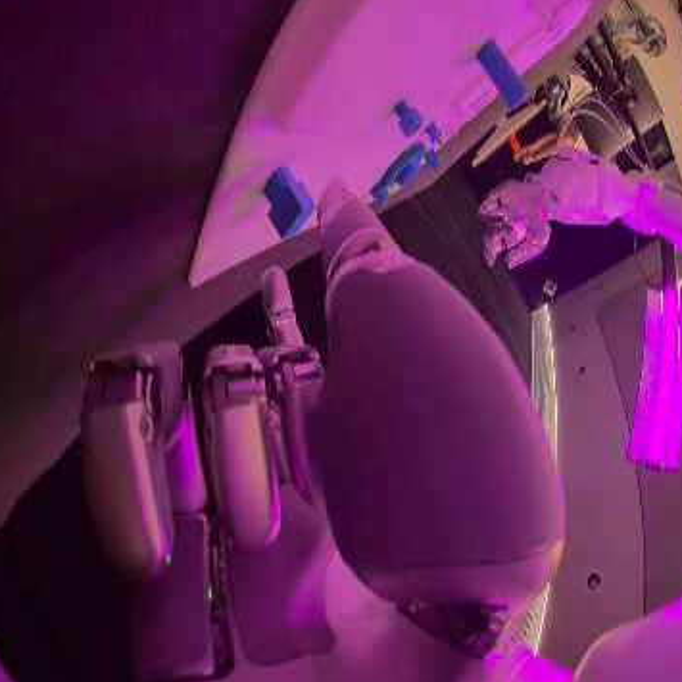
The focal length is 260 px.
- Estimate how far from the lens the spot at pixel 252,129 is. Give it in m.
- Approx. 0.082 meters
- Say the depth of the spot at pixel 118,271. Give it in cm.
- Approx. 8.9 centimeters
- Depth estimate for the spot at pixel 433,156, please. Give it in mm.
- Approx. 317 millimeters
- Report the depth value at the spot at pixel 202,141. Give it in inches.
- Approx. 2.9 inches
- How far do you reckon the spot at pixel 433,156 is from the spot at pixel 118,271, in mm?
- Approx. 374 millimeters
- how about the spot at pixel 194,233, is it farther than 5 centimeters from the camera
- Yes
